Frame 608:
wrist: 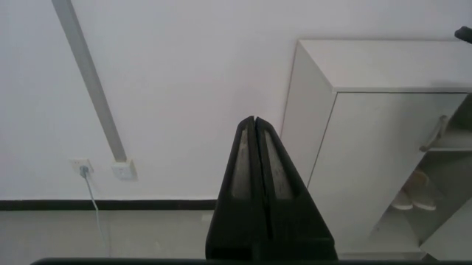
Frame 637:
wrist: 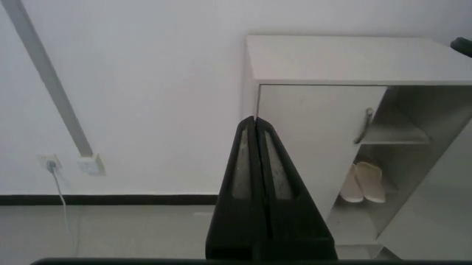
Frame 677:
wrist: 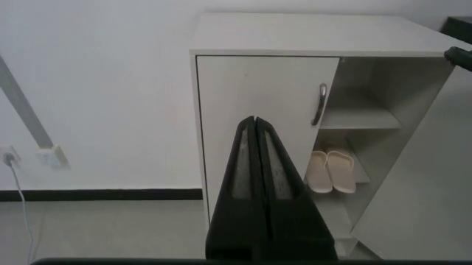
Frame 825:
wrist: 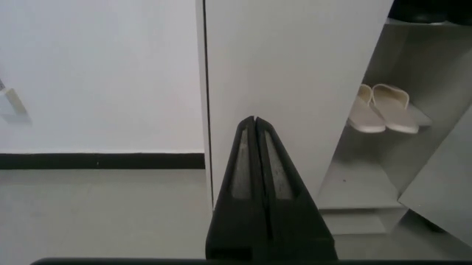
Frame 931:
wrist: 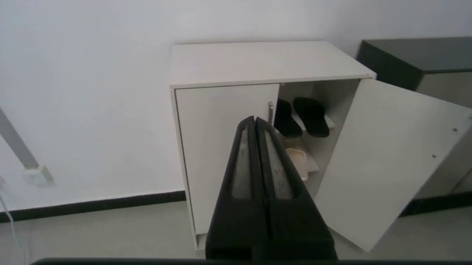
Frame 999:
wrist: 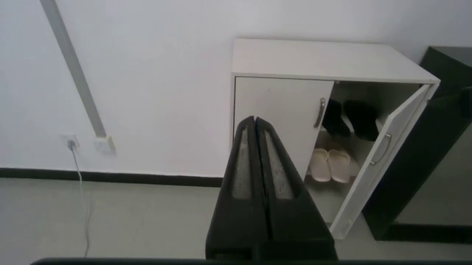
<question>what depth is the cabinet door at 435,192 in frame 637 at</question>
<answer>Approximately 0.579 m</answer>
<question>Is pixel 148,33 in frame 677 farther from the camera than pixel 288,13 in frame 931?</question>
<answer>No</answer>
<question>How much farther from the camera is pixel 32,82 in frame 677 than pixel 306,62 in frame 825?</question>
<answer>0.319 m</answer>
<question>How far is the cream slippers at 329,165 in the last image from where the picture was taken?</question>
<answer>Approximately 0.838 m</answer>
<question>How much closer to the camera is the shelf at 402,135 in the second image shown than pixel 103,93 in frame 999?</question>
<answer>0.239 m</answer>
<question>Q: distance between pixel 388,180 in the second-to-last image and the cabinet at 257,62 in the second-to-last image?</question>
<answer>Approximately 0.461 m</answer>
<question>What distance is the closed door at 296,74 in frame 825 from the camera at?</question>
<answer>Approximately 0.325 m</answer>
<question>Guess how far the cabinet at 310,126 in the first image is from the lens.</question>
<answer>Approximately 0.486 m</answer>
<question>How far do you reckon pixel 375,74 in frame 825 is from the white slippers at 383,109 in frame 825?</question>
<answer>Approximately 0.177 m</answer>
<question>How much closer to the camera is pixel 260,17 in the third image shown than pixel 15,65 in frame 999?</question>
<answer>0.295 m</answer>
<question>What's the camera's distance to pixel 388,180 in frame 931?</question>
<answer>Approximately 0.633 m</answer>
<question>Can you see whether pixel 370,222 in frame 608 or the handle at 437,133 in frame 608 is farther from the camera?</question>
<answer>Pixel 370,222 in frame 608</answer>
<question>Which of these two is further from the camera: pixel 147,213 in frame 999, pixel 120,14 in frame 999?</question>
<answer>Pixel 147,213 in frame 999</answer>
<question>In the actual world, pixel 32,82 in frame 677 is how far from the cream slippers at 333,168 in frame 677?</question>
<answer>Approximately 0.849 m</answer>
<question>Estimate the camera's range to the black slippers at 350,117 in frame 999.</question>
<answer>Approximately 0.745 m</answer>
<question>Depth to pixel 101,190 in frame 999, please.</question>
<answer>Approximately 1.110 m</answer>
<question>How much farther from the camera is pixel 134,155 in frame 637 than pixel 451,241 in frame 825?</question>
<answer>0.194 m</answer>
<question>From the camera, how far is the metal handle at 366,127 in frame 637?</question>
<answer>Approximately 0.456 m</answer>
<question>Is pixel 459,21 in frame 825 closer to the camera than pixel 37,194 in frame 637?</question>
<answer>Yes</answer>
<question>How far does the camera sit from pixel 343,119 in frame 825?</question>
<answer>Approximately 0.382 m</answer>
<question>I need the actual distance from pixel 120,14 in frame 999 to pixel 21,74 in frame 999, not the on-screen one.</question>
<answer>Approximately 0.435 m</answer>
